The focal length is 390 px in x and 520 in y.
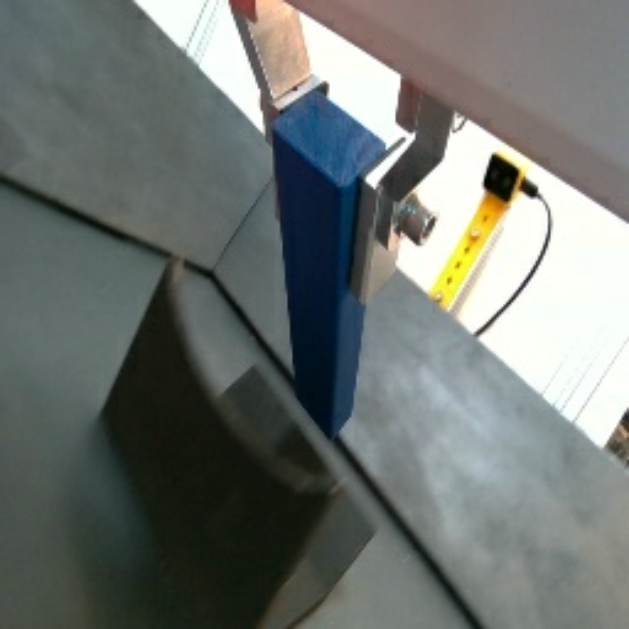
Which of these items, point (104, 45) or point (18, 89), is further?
point (104, 45)

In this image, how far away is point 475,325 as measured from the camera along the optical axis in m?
0.551

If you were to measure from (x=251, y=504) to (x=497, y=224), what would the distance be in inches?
19.27

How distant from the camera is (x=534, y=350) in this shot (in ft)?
1.656

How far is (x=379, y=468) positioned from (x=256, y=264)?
254mm

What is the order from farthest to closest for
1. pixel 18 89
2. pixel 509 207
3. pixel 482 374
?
pixel 509 207, pixel 482 374, pixel 18 89

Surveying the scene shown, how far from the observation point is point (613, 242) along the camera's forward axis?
1.577ft

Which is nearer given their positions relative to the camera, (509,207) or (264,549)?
(264,549)

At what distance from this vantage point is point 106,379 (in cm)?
22.7

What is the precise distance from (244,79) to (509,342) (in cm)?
67.3

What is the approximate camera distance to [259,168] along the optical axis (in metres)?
0.596

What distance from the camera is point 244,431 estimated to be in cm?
15.8

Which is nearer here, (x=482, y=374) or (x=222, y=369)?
(x=222, y=369)

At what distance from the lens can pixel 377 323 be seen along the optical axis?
0.456m

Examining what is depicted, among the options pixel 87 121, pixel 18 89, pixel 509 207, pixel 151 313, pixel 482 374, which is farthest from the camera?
pixel 509 207

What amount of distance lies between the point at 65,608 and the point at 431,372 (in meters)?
0.365

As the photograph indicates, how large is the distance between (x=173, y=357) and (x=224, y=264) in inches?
13.22

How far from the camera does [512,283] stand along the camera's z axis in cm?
53.6

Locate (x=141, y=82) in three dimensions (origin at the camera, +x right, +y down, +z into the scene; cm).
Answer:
(-18.3, -19.5, 42.2)

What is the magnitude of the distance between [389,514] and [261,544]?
9.11 inches

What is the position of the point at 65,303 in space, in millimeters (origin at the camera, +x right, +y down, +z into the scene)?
(-161, -7, 253)

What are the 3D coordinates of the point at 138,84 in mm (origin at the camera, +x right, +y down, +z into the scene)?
(-185, -192, 419)

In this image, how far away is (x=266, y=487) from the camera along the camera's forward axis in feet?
0.475
